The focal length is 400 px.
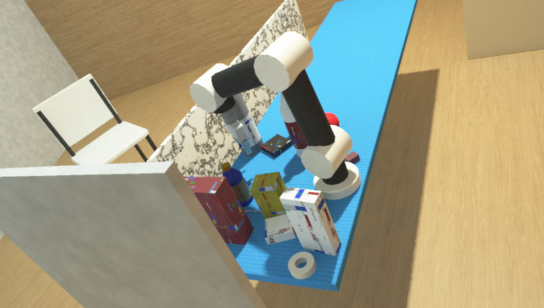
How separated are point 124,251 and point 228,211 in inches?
17.31

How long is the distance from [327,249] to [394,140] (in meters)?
1.52

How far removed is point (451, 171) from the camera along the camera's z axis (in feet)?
6.59

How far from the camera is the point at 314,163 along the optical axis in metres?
1.10

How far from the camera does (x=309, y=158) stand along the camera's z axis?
1.09 meters

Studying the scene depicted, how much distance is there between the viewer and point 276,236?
108.0 cm

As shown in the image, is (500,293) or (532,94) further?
(532,94)

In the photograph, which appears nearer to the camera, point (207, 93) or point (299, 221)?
point (299, 221)

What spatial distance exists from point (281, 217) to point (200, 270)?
21.95 inches

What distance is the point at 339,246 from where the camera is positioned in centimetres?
100.4

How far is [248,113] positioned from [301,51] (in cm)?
48.9

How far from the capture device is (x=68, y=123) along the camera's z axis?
8.578 feet

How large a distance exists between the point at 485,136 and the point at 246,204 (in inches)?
59.25

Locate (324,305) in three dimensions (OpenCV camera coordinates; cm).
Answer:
(22.0, 63.4, 167.5)

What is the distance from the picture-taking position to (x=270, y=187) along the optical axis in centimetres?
108.6

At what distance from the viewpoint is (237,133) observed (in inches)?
49.55

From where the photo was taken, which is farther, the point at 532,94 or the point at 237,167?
the point at 532,94

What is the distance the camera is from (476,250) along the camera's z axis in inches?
64.01

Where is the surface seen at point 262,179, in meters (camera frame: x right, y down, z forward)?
(-0.026, 0.071, 1.125)

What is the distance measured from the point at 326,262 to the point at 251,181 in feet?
1.51

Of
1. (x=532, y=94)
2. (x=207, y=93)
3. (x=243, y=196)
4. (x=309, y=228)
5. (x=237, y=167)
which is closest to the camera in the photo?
(x=309, y=228)

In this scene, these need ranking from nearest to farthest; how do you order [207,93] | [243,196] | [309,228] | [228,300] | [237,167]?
[228,300] < [309,228] < [207,93] < [243,196] < [237,167]

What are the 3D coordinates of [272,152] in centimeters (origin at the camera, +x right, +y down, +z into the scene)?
(0.3, -0.6, 140.7)
